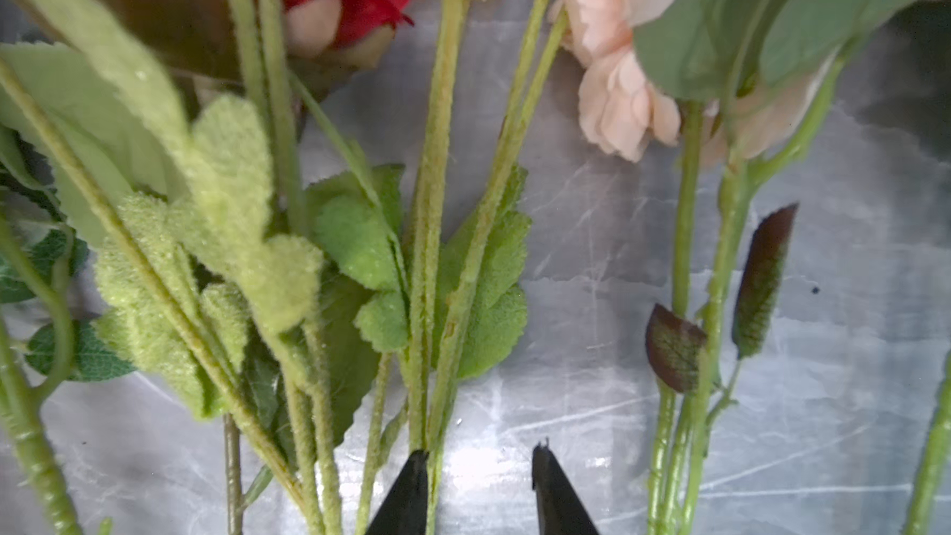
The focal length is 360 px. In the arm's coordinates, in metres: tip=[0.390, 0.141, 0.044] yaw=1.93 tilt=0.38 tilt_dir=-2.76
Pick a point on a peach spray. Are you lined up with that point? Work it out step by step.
Peach spray: pixel (431, 228)
Going straight down, the gripper lands at: (485, 410)
Gap right in the image ≈ -0.014 m
Gap up in the image ≈ 0.060 m
Image right, in the arm's axes = (cos(yaw), sin(yaw)) = (cos(1.93), sin(1.93)) = (-0.352, 0.936)
Image up, in the arm's axes = (-sin(yaw), cos(yaw)) = (-0.936, -0.352)
Move = gap right × image right + gap up × image up = -0.014 × (-0.352, 0.936) + 0.060 × (-0.936, -0.352) = (-0.051, -0.034) m
Goal = tip + move = (0.390, 0.141) + (-0.051, -0.034) = (0.339, 0.107) m
Length of the move = √((-0.051)² + (-0.034)²) = 0.061 m
Lined up (within 0.02 m)? 0.061 ≥ 0.02, so no
